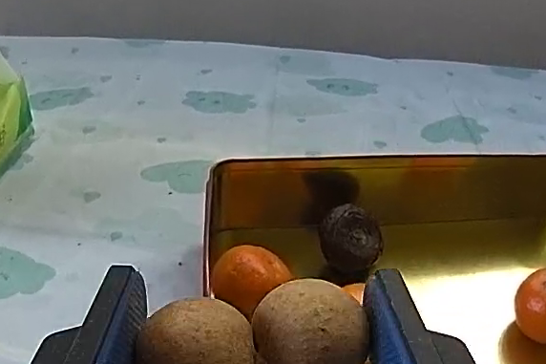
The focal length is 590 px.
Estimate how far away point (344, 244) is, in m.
0.309
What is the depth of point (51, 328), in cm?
27.2
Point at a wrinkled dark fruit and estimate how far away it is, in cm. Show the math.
Position in the image: (346, 233)
Edges: (329, 264), (370, 216)
Apparent span = sqrt((370 - 329)^2 + (264 - 216)^2) = 63 px
True span ≈ 3.6 cm
Depth = focal length * true span / apparent span = 590 * 3.6 / 63 = 33.7 cm
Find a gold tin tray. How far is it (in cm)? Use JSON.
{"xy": [469, 224], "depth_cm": 36.0}
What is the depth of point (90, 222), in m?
0.356
